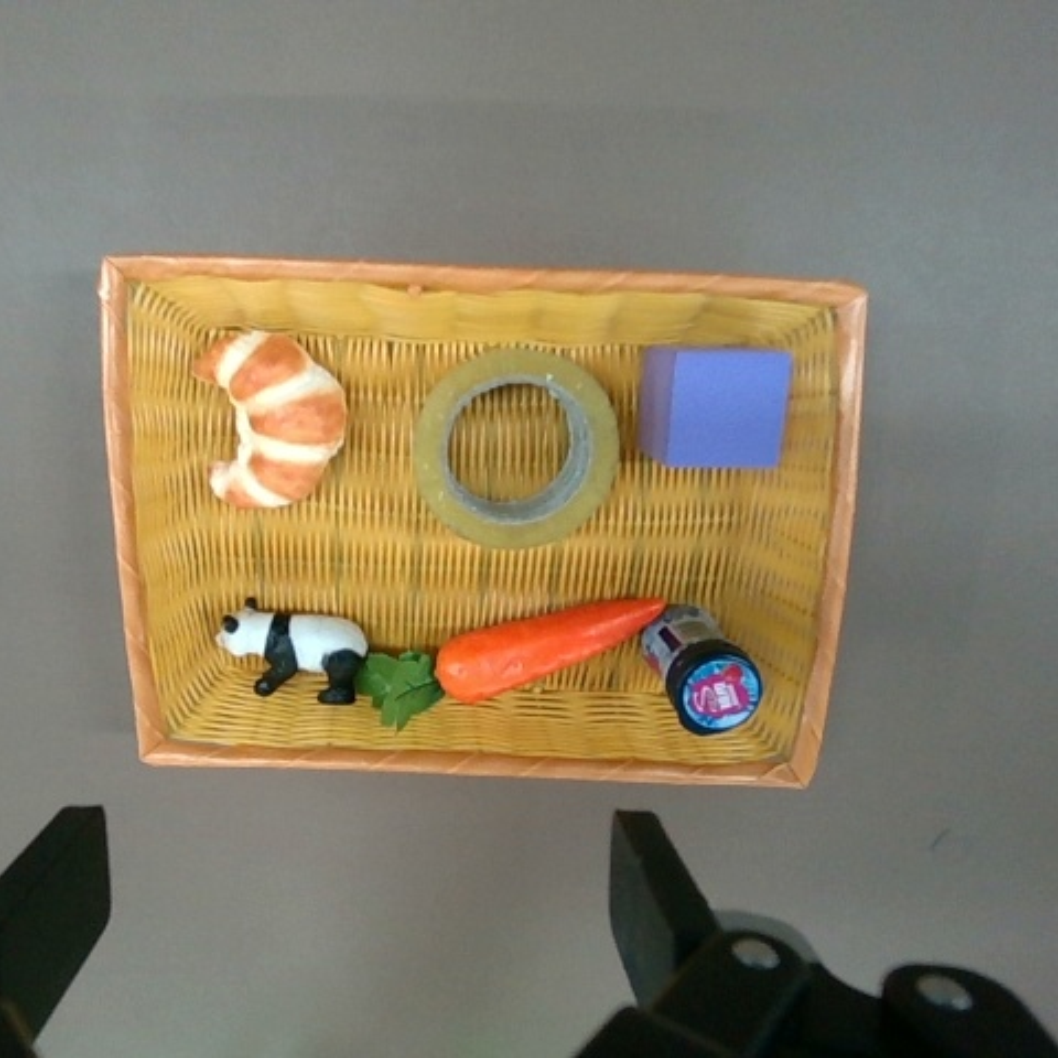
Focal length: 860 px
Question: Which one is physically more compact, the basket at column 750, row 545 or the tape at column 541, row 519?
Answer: tape

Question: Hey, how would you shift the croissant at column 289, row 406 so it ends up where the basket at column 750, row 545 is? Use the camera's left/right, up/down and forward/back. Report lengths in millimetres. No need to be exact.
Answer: right by 270; down by 75; forward by 58

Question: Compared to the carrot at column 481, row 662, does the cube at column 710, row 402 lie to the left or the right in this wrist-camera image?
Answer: right

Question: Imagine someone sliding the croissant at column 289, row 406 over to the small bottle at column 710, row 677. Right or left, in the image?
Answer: right

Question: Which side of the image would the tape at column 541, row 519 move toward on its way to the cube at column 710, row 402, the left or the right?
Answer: right

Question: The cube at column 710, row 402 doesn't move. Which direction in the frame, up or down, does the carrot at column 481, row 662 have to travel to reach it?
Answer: up

